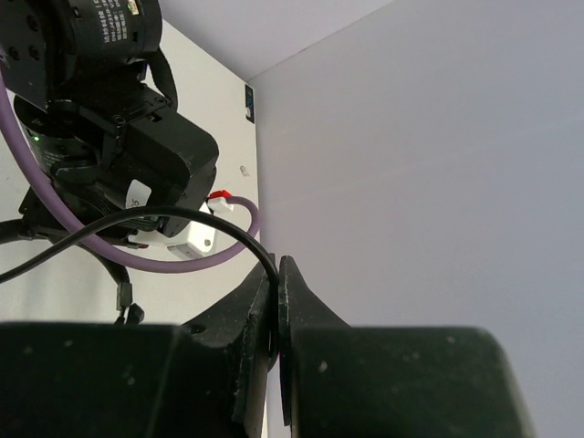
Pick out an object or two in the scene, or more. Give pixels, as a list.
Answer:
- thin black cord (164, 211)

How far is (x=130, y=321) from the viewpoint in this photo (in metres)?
0.32

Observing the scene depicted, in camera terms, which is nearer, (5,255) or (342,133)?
(5,255)

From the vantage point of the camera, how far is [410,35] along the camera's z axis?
2.463 feet

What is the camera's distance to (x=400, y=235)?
0.68 m

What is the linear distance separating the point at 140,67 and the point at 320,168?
61.0cm

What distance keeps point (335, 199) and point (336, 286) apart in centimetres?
18.9

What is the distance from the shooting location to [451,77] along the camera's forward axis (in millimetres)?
685

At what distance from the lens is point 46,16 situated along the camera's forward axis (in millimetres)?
162

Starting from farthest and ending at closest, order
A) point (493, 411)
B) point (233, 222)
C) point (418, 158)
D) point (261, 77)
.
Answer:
point (261, 77)
point (233, 222)
point (418, 158)
point (493, 411)

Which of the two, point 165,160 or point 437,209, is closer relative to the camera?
point 165,160

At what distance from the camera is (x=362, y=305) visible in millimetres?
699

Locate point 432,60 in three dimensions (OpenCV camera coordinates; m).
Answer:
(0.281, -0.329, 0.713)

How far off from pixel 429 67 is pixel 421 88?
0.05 metres

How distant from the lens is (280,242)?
843 mm

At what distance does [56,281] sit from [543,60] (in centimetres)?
83.0

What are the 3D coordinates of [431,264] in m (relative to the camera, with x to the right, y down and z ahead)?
(0.250, 0.072, 0.641)

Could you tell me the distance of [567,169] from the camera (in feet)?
1.81
